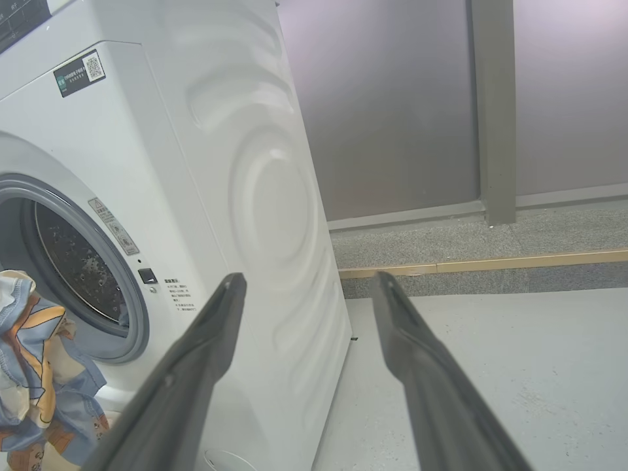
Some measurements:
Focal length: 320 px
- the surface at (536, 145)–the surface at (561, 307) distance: 53.1 cm.
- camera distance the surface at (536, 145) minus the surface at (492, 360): 29.9 cm.
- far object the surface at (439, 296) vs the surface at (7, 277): The surface at (439, 296).
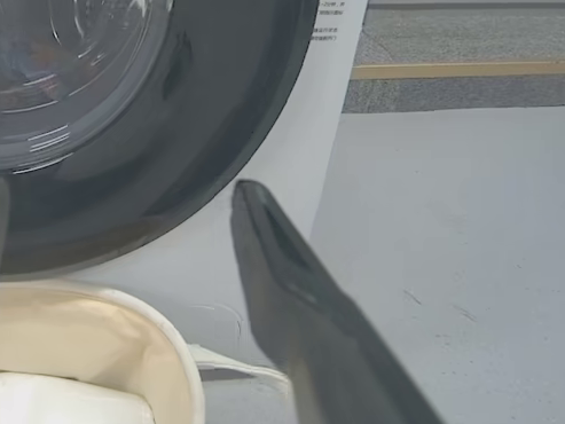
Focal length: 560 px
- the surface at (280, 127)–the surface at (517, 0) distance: 143.1 cm.
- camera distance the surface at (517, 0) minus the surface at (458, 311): 77.6 cm.
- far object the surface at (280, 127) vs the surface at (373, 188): The surface at (373, 188).
